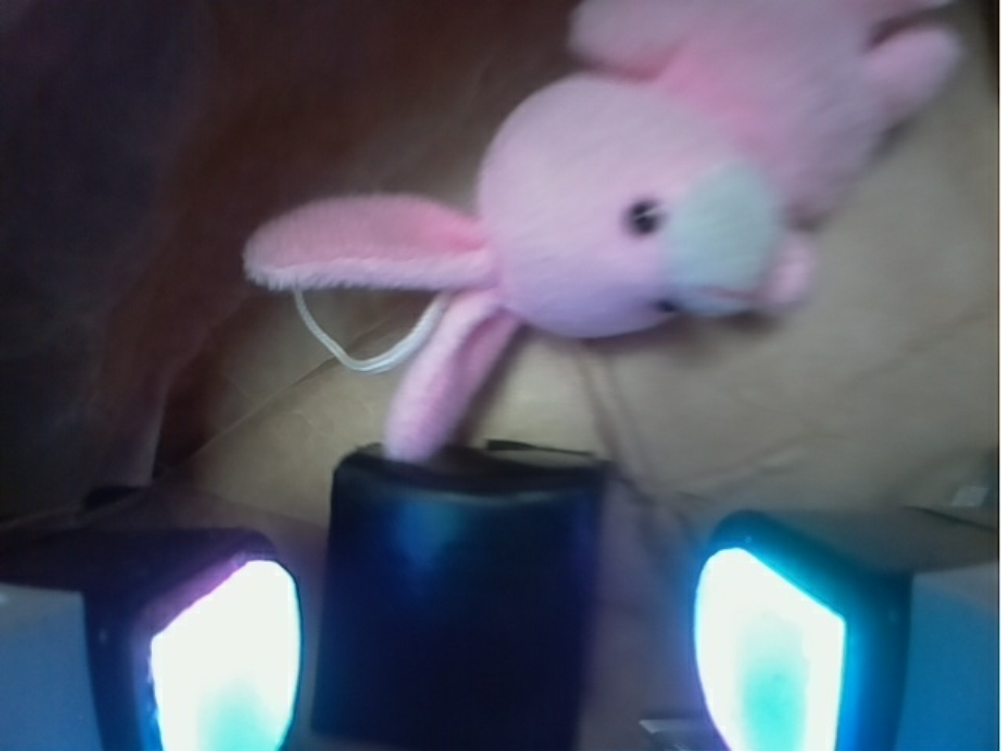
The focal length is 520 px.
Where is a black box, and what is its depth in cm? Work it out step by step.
Position in the image: (455, 603)
Edge pixels: (324, 584), (589, 607)
Size in pixels = √((589 - 324)² + (607 - 584)²) = 266 px
Real size ≈ 3.9 cm
Distance = focal length × real size / size in pixels = 520 × 3.9 / 266 = 7.6 cm
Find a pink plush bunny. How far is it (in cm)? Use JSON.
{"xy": [656, 205], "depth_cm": 6.0}
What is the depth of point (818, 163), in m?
0.067
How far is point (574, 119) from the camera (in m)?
0.063
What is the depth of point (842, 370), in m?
0.085
